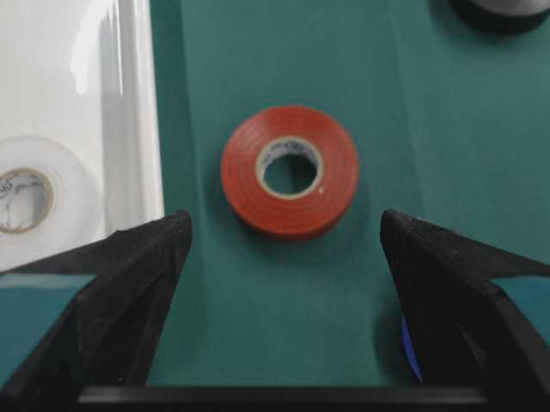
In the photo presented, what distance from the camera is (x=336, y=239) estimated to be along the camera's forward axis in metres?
0.298

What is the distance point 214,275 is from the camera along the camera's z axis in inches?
11.61

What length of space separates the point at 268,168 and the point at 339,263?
0.219 ft

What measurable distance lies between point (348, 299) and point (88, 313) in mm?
206

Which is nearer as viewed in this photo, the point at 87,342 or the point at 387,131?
the point at 87,342

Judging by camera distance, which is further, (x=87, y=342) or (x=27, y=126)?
(x=27, y=126)

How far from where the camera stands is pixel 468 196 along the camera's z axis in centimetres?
30.2

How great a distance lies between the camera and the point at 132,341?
0.430 ft

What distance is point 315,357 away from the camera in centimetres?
27.9

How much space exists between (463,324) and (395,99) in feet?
0.777

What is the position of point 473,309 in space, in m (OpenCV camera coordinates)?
(0.038, 0.019, 0.100)

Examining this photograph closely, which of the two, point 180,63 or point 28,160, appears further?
point 180,63

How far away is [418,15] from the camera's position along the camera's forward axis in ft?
1.118

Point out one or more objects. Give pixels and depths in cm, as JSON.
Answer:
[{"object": "red roll", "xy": [290, 170], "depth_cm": 31.2}]

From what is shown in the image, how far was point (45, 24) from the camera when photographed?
0.351 m

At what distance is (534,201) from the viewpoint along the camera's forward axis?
0.982 ft

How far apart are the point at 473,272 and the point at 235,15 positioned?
28.2cm

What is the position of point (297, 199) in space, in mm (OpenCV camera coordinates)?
(16, -2, 287)
